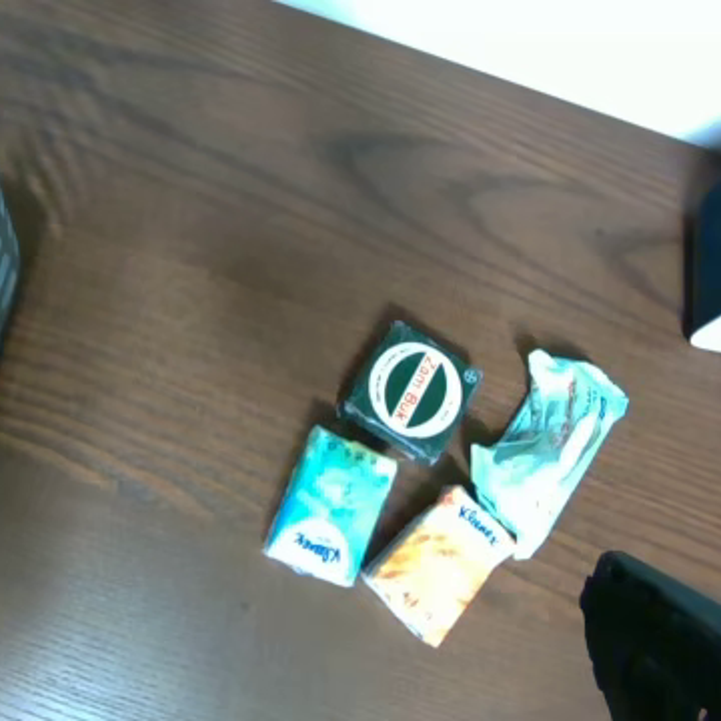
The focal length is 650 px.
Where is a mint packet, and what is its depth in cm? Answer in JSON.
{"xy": [343, 477], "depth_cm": 35.7}
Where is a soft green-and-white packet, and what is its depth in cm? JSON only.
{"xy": [525, 471], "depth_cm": 36.2}
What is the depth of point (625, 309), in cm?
43.3
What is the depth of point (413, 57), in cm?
46.1
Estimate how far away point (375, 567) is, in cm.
35.5
